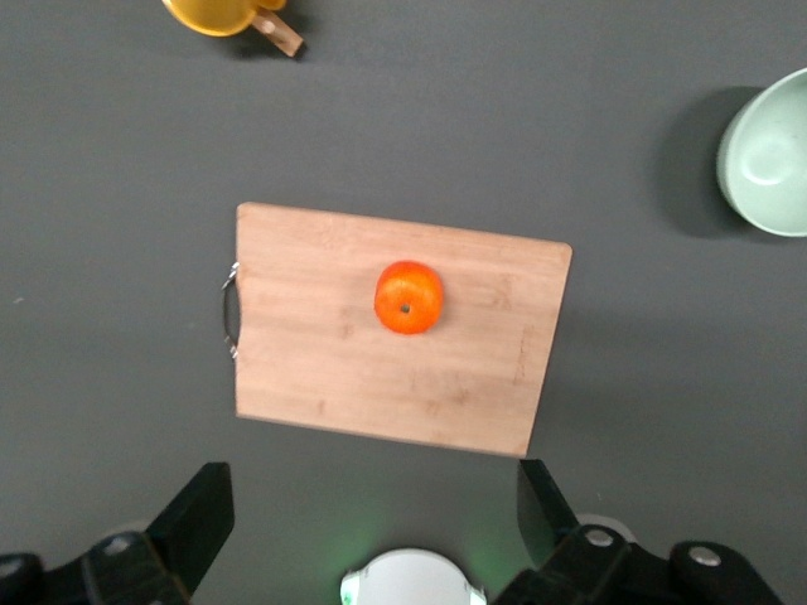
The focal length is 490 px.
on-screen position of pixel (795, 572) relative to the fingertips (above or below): below
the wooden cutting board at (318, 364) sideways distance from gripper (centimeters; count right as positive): -8.7
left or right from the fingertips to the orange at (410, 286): right
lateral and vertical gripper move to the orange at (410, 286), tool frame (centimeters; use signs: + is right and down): [1.3, -5.7]
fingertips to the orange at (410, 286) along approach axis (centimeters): 28.2
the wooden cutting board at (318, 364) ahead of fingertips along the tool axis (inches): 14.3
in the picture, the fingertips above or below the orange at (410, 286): below
